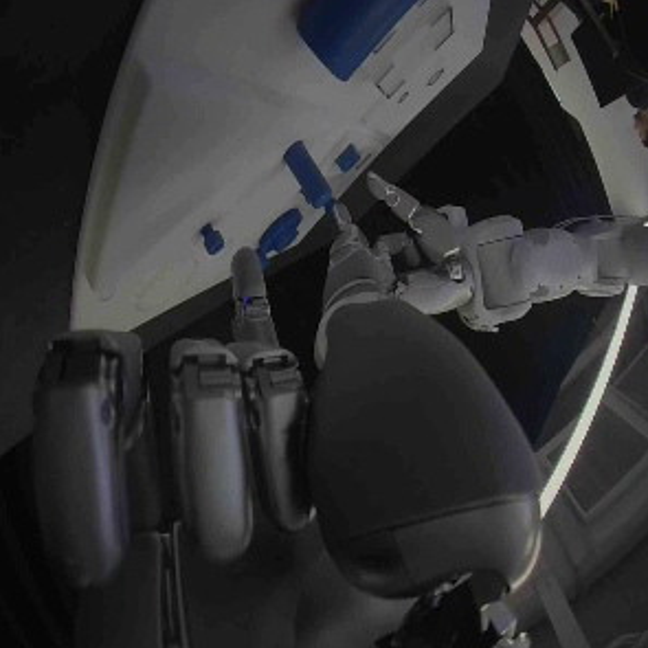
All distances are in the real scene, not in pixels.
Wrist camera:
Operator: What is the direct line distance between pixel (273, 31) and pixel (113, 86)? Roughly is fine.
Robot: I'd say 7 centimetres.
Operator: Say the depth of pixel (86, 148). Roughly is fine.
Robot: Approximately 9 centimetres.
Operator: Tell me the distance from the viewpoint to pixel (348, 146). Roughly is fine.
Robot: Approximately 29 centimetres.
